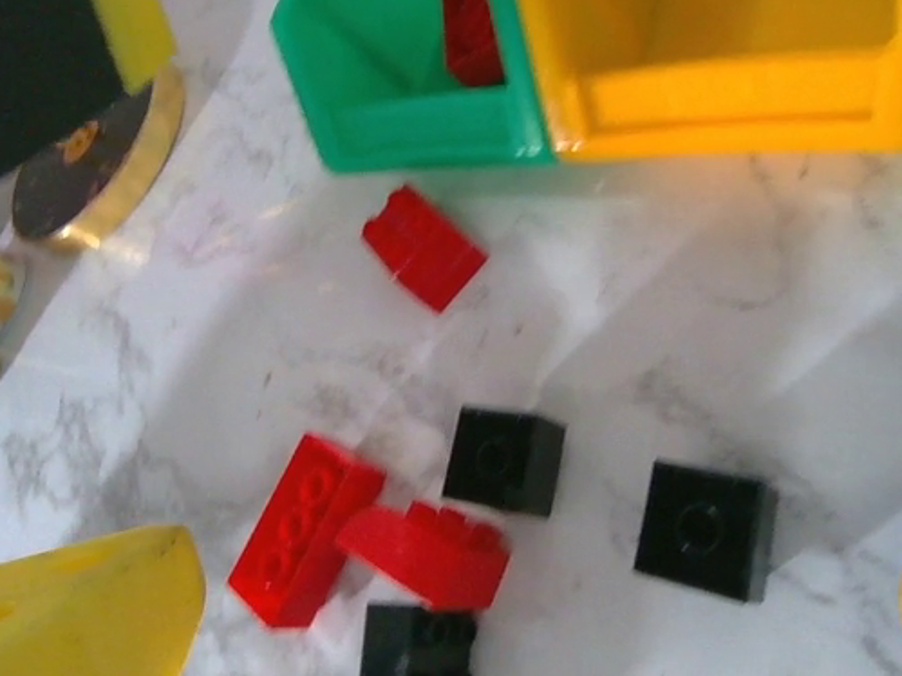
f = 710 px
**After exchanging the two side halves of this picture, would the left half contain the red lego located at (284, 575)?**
no

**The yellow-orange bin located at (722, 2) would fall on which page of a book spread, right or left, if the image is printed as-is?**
right

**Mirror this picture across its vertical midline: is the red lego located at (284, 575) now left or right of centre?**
right

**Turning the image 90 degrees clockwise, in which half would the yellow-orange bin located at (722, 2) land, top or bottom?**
bottom

